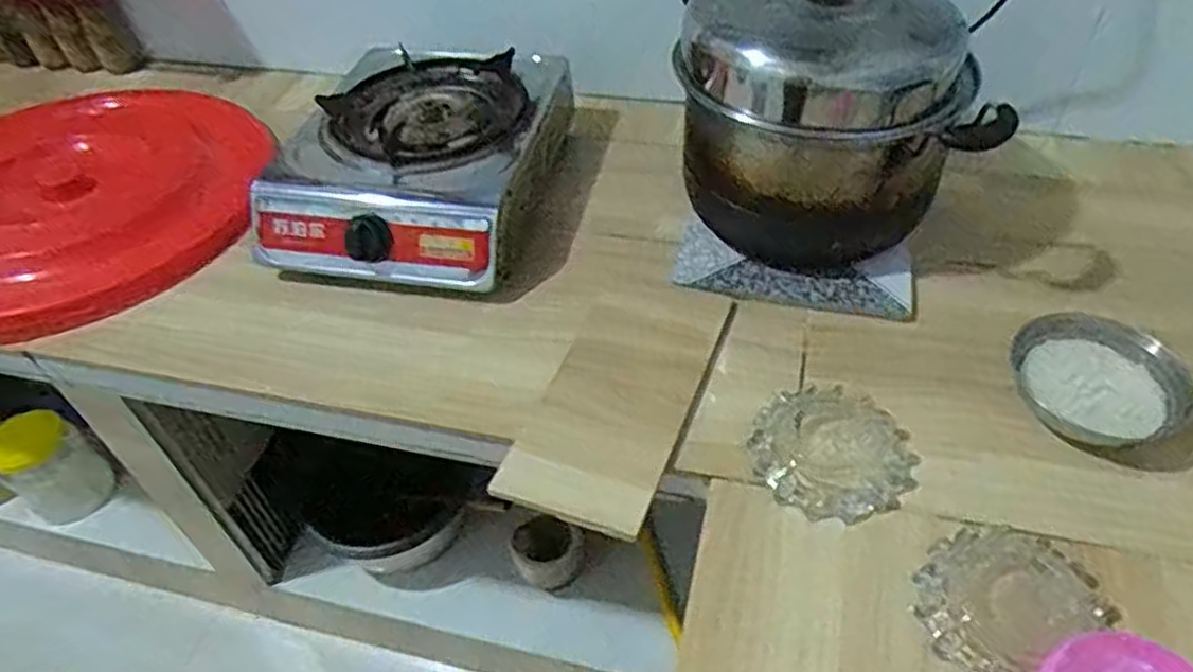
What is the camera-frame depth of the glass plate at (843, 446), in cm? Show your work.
Edge pixels: (746, 454), (919, 455)
Real size across the view ≈ 14.5 cm
Size in the image = sqrt((919 - 746)^2 + (455 - 454)^2) = 173 px
Focal length ≈ 790 px
Distance from the camera = focal length * real size / size in the image = 790 * 14.5 / 173 = 66.2 cm
